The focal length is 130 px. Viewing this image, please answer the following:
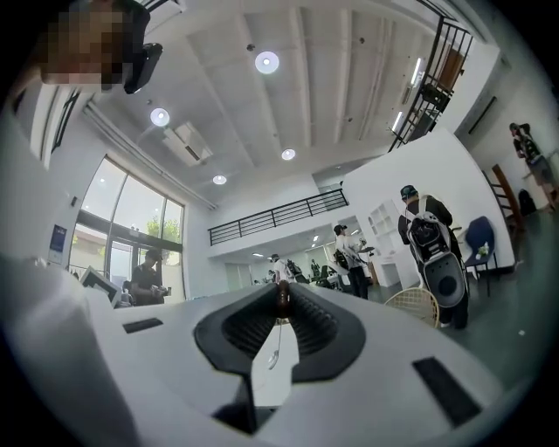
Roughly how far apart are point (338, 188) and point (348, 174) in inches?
116.13

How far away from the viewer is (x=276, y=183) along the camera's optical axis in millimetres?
5623

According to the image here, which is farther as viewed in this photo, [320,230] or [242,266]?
[242,266]

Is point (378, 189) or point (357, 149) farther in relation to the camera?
point (357, 149)

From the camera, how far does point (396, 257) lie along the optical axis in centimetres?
208.5

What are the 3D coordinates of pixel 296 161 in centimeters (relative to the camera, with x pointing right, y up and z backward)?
(59.4, 273.2, -578.2)

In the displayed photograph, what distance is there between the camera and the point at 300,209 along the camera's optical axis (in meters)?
5.047

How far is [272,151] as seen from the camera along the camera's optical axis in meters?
5.511

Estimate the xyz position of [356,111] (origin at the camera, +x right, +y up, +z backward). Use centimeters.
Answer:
(307.7, 462.9, -418.1)

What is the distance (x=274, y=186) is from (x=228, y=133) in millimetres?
2798

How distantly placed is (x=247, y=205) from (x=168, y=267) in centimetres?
377.0

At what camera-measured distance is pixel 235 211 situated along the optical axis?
5.562 m

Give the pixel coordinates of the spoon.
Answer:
(275, 354)

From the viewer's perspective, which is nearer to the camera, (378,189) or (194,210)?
(378,189)

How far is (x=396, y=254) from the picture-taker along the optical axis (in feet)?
6.913

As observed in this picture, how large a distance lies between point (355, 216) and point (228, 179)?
5.922 m

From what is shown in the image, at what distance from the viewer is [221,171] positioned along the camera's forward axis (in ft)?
18.043

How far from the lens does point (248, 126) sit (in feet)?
13.731
